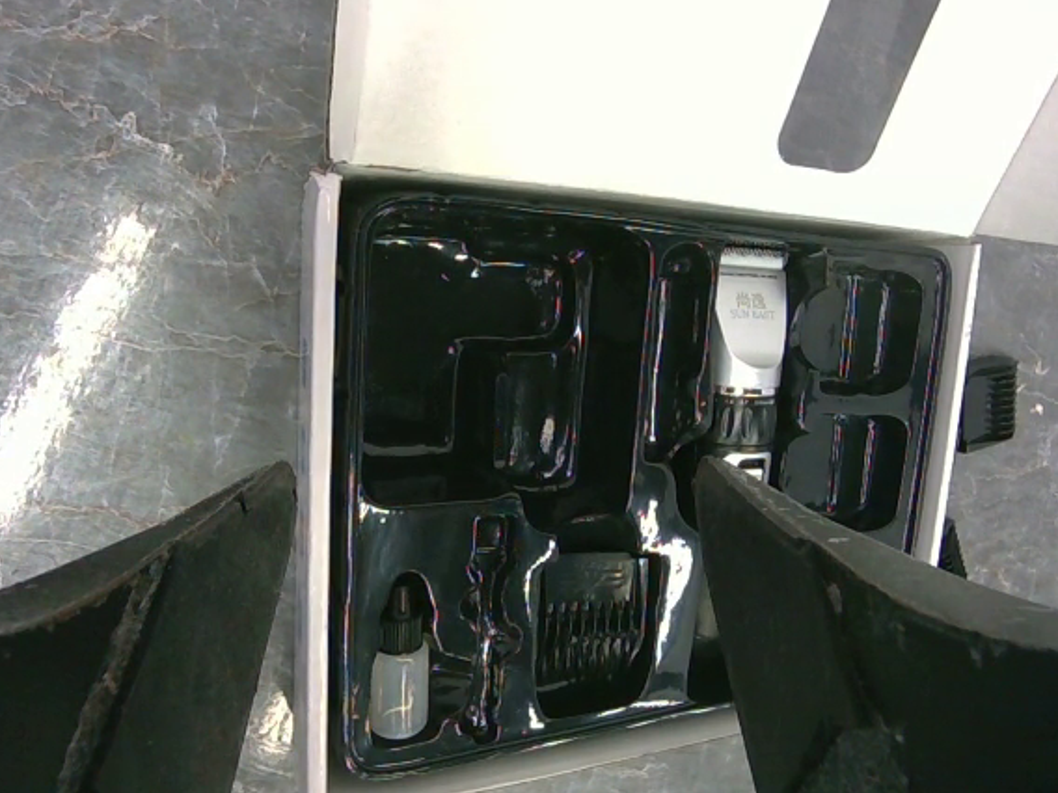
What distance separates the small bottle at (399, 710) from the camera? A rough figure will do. The distance between the lens and the small bottle at (399, 710) is 25 cm.
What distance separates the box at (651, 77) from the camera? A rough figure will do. The distance between the lens and the box at (651, 77) is 22 cm.
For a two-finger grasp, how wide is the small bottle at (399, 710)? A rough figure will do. A grasp on the small bottle at (399, 710) requires a jaw opening of about 2 cm.
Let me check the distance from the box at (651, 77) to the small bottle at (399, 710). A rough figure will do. The straight-line distance between the box at (651, 77) and the small bottle at (399, 710) is 22 cm.
